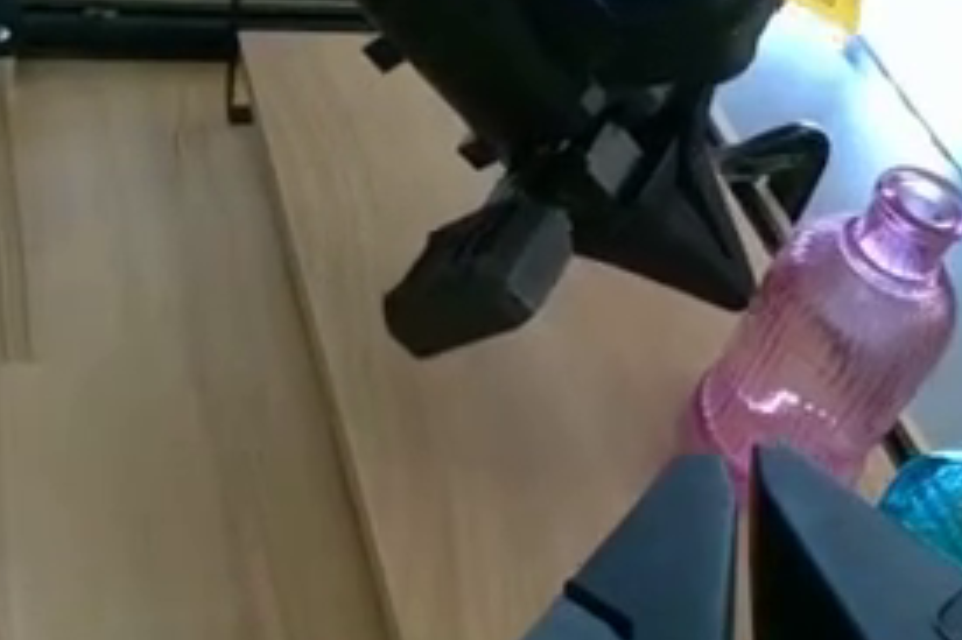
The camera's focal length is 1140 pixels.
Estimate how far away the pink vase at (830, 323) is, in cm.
35.1
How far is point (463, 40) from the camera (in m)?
0.317
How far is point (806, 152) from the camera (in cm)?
58.2
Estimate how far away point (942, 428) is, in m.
1.836
